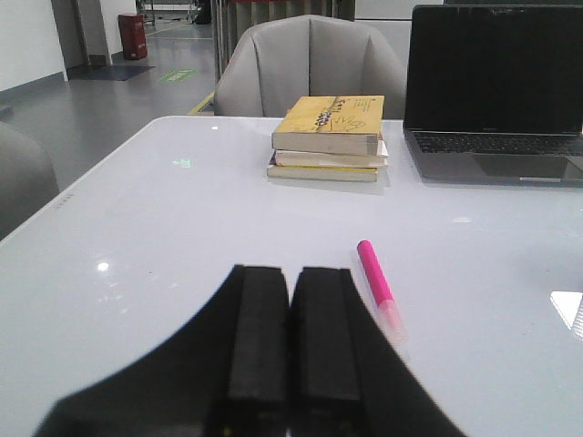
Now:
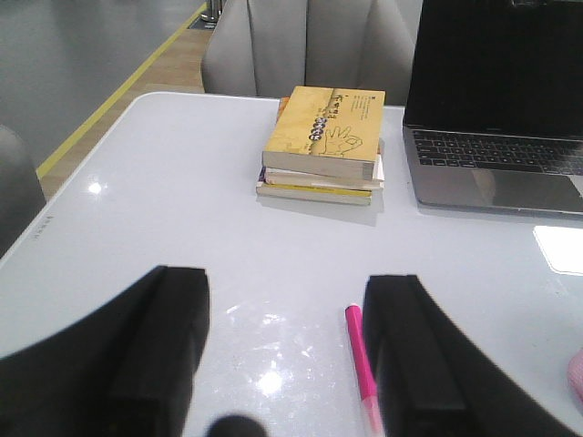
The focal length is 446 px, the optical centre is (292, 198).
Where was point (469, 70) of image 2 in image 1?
[460, 73]
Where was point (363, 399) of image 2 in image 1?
[379, 304]
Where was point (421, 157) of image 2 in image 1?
[422, 148]
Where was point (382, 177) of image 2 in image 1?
[385, 153]
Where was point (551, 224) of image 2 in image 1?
[552, 190]
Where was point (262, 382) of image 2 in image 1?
hidden
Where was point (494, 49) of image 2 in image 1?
[480, 53]
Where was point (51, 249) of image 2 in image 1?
[72, 216]
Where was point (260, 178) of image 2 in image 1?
[270, 163]
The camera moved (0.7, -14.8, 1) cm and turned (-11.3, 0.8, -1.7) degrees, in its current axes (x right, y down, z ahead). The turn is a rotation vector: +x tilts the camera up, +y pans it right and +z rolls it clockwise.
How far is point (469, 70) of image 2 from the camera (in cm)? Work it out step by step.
In image 1: (460, 73)
Lens distortion: small
With the camera's turn undone = (460, 73) rotated by (11.3, -0.8, 1.7) degrees = (471, -22)
Parallax in y = -22 - 70 = -92 px
Pixels from centre = -22 - 198 = -220 px
Depth = (focal length · move down - pixels from centre · move ahead) / parallax = (446 · (-14.8) - (-220) · 1) / (-92) = (-6600.8 - (-220)) / (-92) = -6380.8 / (-92) = 69.4 cm
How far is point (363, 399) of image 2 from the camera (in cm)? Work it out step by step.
In image 1: (379, 304)
Lens distortion: small
With the camera's turn undone = (379, 304) rotated by (11.3, -0.8, 1.7) degrees = (368, 216)
Parallax in y = 216 - 399 = -183 px
Pixels from centre = 216 - 198 = 18 px
Depth = (focal length · move down - pixels from centre · move ahead) / parallax = (446 · (-14.8) - 18 · 1) / (-183) = (-6600.8 - 18) / (-183) = -6618.8 / (-183) = 36.2 cm
